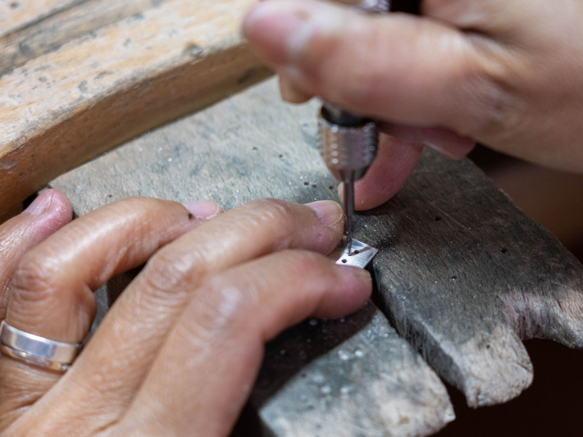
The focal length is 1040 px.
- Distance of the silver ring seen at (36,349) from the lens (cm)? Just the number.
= 25.4
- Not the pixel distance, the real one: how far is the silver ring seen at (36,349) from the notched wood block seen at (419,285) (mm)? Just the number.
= 96
